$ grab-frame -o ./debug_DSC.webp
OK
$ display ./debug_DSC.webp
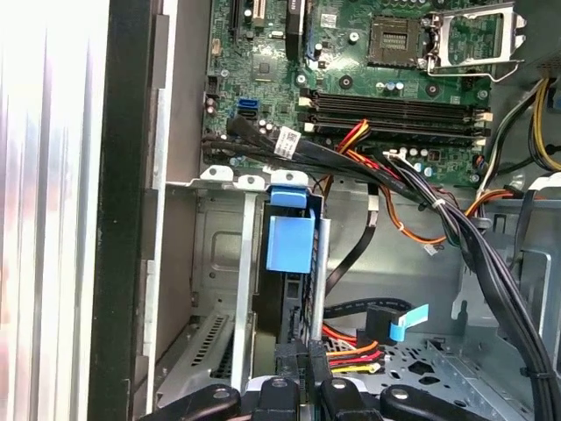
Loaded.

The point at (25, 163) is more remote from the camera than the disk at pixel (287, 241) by 15.7cm.
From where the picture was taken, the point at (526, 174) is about 30.8cm away.
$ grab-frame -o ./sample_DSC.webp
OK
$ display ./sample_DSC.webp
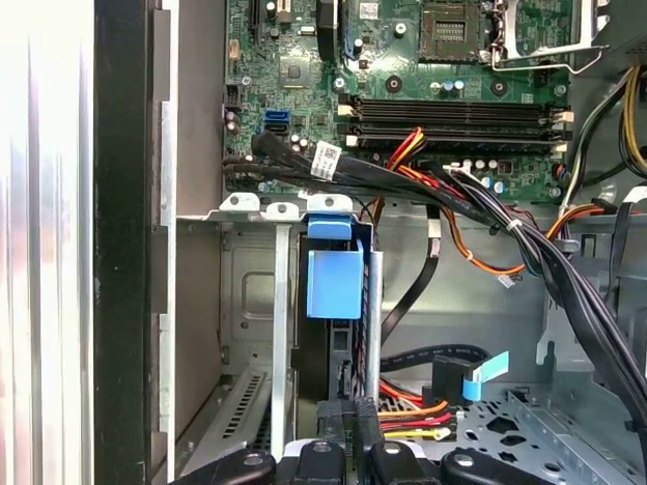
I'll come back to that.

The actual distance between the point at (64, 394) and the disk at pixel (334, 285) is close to 28.9cm.
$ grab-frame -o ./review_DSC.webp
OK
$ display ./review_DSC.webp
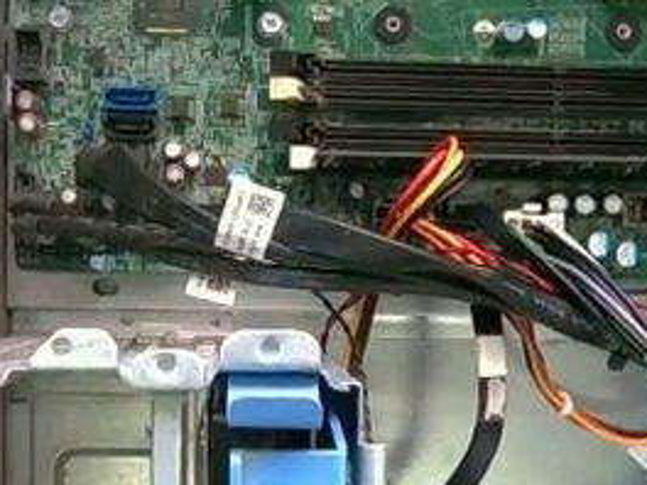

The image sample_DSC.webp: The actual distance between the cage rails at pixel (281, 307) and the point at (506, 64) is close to 24.4cm.
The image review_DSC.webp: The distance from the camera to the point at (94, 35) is 30.7cm.
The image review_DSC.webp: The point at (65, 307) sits 31.3cm from the camera.
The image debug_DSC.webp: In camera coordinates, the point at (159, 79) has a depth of 15.1cm.
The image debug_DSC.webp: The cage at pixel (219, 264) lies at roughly 32.1cm from the camera.
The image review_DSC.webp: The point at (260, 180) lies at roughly 31.1cm from the camera.
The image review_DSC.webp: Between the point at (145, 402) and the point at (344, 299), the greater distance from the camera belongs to the point at (145, 402).
